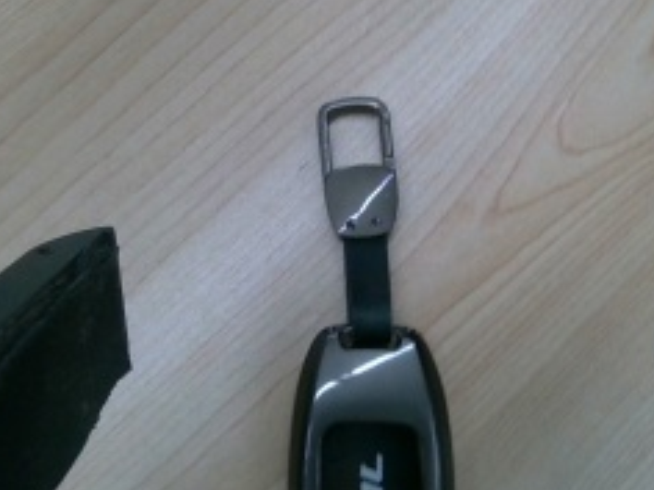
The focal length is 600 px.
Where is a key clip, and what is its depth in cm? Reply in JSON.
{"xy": [361, 184], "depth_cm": 17.0}
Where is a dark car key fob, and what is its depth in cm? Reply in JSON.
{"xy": [367, 449], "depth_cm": 15.3}
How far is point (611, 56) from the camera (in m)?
0.184
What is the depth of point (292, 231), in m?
0.177
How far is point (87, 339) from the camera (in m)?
0.084
